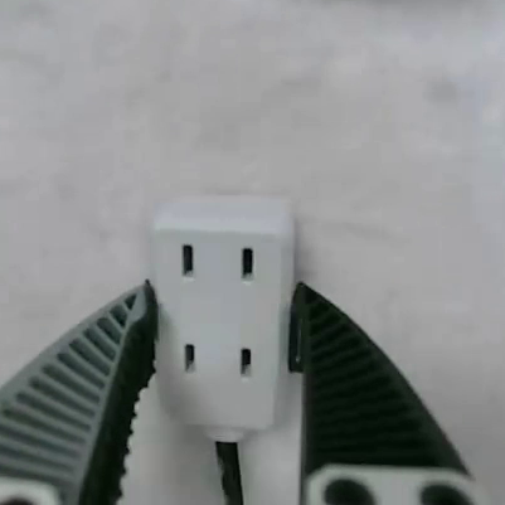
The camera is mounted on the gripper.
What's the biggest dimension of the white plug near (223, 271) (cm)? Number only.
5.8

